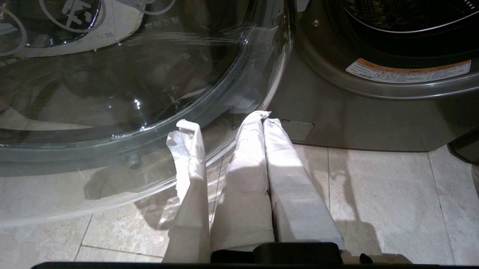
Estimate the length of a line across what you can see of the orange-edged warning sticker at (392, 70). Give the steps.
Physical size ≈ 24.4 cm
Edges: (345, 70), (467, 72)
Size in pixels = √((467 - 345)² + (72 - 70)²) = 122 px
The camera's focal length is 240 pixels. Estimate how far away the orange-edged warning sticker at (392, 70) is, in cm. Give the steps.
Distance from the camera = focal length · physical size / size in pixels = 240 · 24.4 / 122 = 48.0 cm
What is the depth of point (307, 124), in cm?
67.2
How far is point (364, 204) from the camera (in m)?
0.713
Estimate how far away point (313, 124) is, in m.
0.672
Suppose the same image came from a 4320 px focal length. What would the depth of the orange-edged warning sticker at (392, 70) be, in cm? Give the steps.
Distance from the camera = focal length · physical size / size in pixels = 4320 · 24.4 / 122 = 864.0 cm
